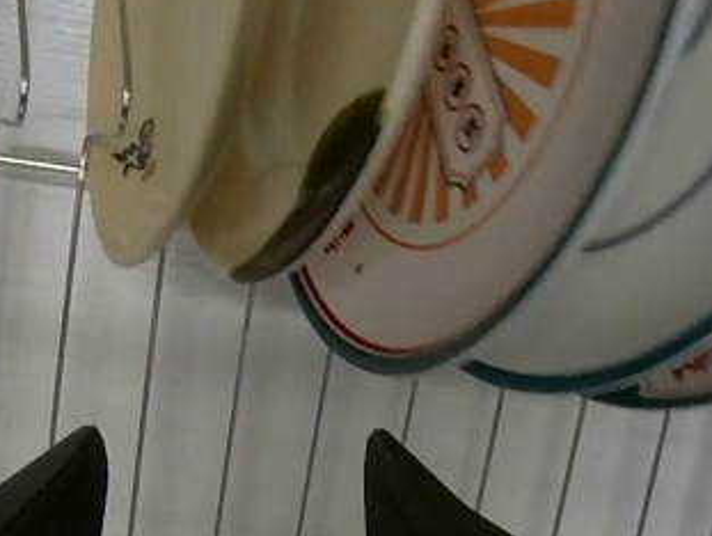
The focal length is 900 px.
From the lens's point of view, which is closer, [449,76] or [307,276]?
[449,76]

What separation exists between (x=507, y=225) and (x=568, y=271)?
0.037 meters

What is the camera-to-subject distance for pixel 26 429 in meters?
0.322

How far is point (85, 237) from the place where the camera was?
0.316 meters

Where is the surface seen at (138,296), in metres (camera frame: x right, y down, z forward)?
(-0.079, 0.010, 0.320)

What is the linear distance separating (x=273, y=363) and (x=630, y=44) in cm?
19.7

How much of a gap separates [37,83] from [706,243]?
0.734ft

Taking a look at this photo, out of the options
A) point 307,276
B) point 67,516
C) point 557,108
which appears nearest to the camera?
point 67,516

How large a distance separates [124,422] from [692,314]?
212mm

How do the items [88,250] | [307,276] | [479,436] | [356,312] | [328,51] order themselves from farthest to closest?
[479,436], [88,250], [307,276], [356,312], [328,51]

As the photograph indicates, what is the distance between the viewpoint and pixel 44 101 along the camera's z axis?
0.309 metres

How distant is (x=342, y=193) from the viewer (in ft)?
0.639

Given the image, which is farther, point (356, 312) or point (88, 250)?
point (88, 250)

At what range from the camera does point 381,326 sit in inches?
9.05

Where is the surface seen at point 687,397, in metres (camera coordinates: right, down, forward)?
(0.075, 0.030, 0.208)

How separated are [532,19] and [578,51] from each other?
0.73 inches

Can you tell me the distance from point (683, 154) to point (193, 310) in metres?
0.180

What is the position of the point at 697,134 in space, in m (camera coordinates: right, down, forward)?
(0.072, -0.028, 0.202)

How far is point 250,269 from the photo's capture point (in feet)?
0.758

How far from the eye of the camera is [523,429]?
34.0 centimetres

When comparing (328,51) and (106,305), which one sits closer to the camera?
(328,51)

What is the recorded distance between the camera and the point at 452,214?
0.721 ft

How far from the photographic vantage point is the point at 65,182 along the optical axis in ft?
1.027
